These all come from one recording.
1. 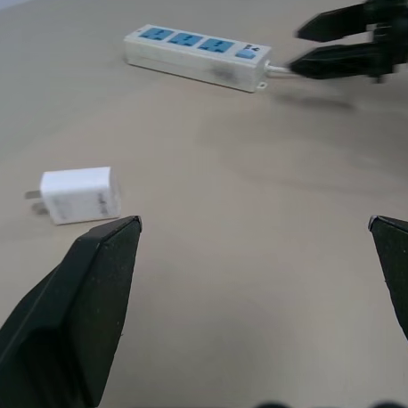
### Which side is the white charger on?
left

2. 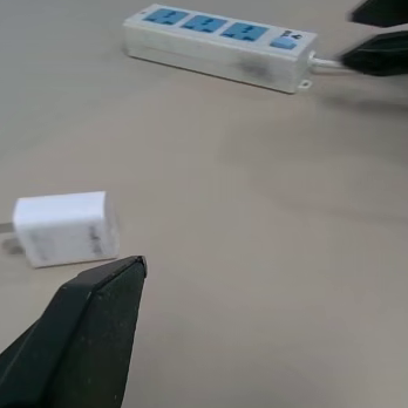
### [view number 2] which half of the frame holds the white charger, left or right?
left

